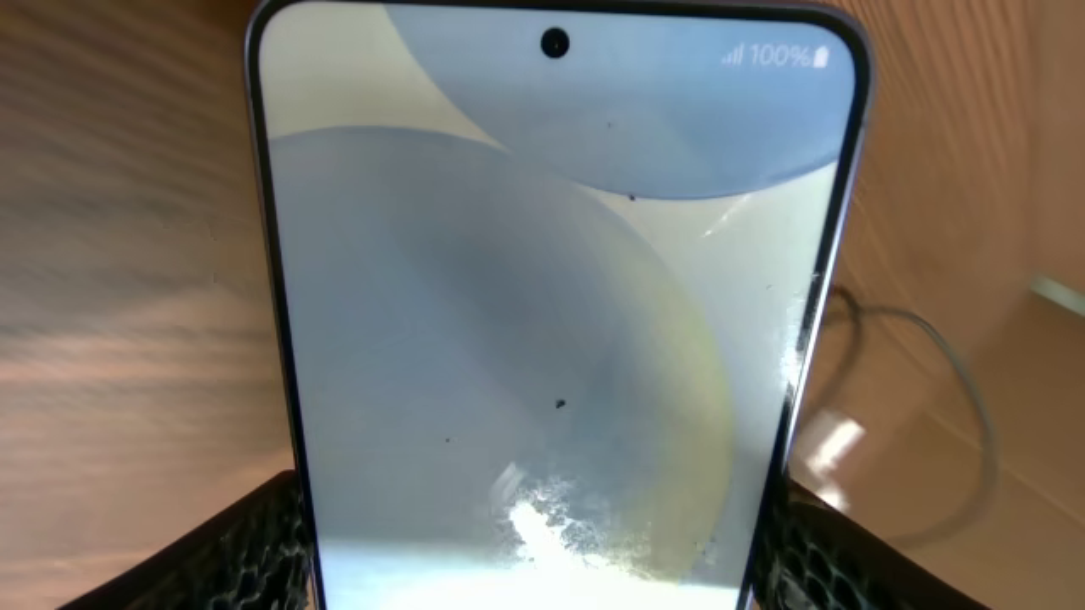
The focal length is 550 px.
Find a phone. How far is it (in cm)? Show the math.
Location: (560, 168)
Opposite edges: (275, 304), (821, 304)
Apparent size = 821 − 275 = 546 px
Physical size ≈ 7.7 cm
Depth = focal length × physical size / apparent size = 550 × 7.7 / 546 = 7.8 cm
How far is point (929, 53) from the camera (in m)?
0.272
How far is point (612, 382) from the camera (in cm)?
8.1
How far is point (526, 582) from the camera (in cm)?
9.4
